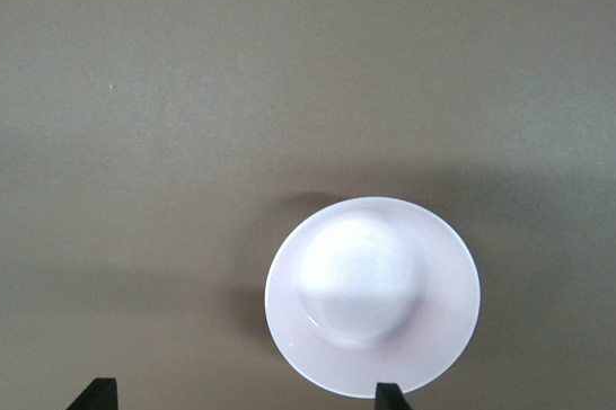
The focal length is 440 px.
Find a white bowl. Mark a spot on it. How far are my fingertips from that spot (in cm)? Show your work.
Where the fingertips would meet: pixel (246, 407), depth: about 16.4 cm
White bowl: pixel (375, 294), depth: about 28.8 cm
Ahead = object depth - fingertip depth = 28.8 - 16.4 = 12.4 cm
Right of the fingertips: about 7.7 cm
Down from the fingertips: about -2.8 cm
Straight-line distance = sqrt(ahead^2 + right^2 + down^2) = sqrt(12.4^2 + 7.7^2 + (-2.8)^2) = 14.9 cm
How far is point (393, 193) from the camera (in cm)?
27.8
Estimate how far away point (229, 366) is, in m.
0.310
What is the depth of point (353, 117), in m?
0.269
